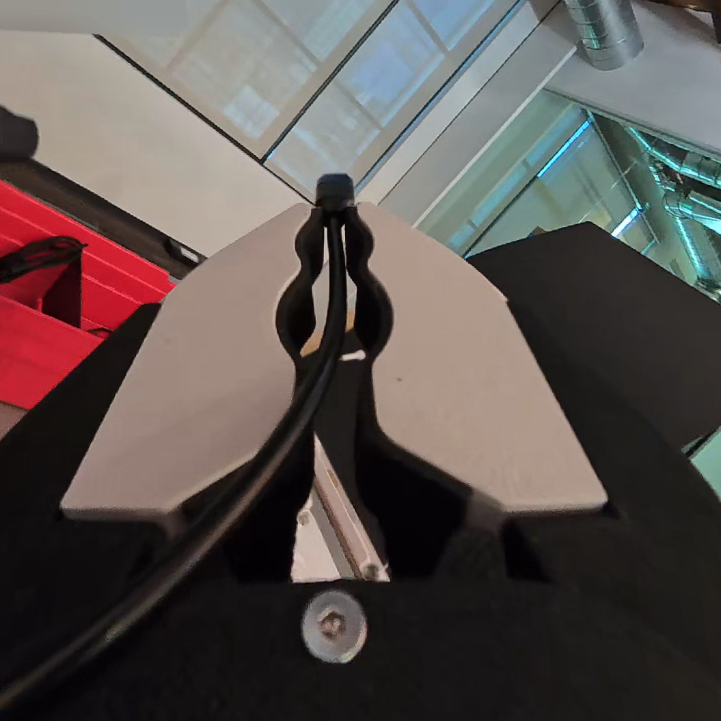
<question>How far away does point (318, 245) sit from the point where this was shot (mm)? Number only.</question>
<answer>120</answer>
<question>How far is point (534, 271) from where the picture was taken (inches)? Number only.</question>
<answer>24.6</answer>
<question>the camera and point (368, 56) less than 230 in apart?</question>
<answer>yes</answer>
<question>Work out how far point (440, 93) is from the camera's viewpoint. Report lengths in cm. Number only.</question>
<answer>349.2</answer>
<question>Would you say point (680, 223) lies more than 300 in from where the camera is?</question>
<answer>no</answer>
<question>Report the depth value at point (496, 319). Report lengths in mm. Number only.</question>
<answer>94</answer>
